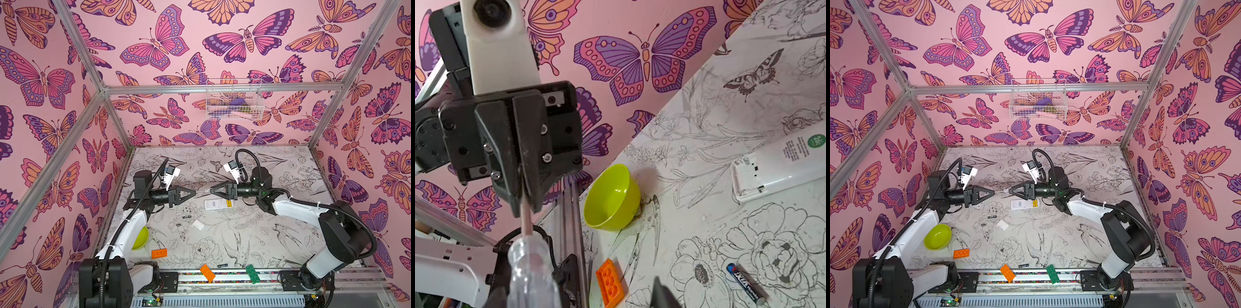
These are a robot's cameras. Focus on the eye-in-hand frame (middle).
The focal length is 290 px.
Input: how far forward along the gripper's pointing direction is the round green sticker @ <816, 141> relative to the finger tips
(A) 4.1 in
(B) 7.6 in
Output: (B) 7.6 in
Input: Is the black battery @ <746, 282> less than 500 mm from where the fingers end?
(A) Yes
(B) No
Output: (A) Yes
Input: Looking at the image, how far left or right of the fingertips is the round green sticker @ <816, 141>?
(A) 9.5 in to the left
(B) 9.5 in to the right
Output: (B) 9.5 in to the right
